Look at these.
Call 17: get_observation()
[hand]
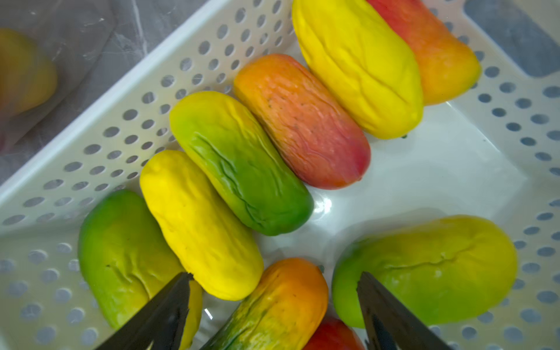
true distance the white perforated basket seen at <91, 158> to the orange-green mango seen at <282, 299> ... 14.7 cm
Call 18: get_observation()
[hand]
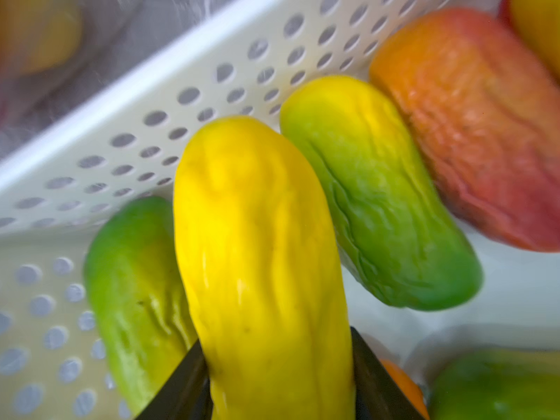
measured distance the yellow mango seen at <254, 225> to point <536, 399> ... 13.5 cm
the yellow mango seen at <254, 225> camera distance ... 6.4 cm
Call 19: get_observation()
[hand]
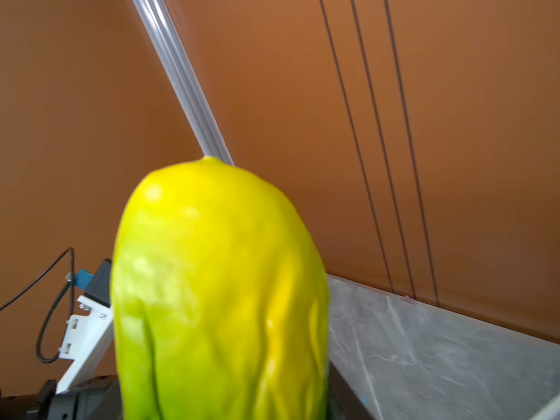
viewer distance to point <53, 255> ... 42.5 cm
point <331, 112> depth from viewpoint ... 44.0 cm
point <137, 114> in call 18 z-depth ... 8.1 cm
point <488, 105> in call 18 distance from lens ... 9.1 cm
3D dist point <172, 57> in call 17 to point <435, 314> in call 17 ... 21.4 cm
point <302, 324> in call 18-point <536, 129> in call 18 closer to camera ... point <302, 324> in call 18
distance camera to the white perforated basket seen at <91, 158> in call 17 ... 12.2 cm
